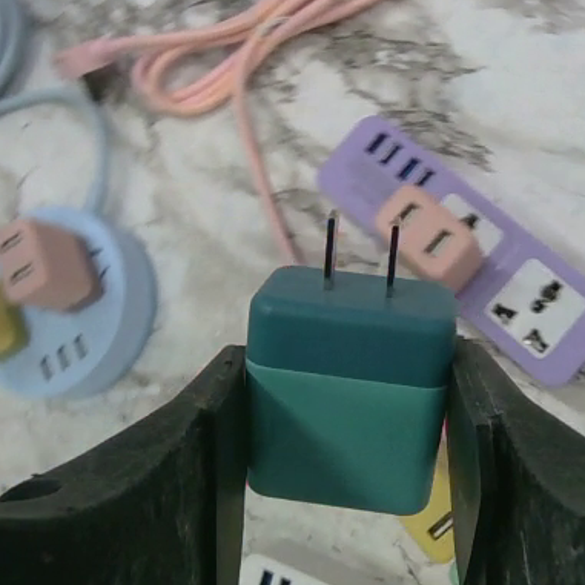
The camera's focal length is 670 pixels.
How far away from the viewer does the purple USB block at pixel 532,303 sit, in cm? 29.8 centimetres
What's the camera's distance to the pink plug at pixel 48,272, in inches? 12.5 inches
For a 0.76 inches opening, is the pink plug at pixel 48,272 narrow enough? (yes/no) no
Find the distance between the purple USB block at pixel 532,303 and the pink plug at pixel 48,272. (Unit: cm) 22.9 centimetres
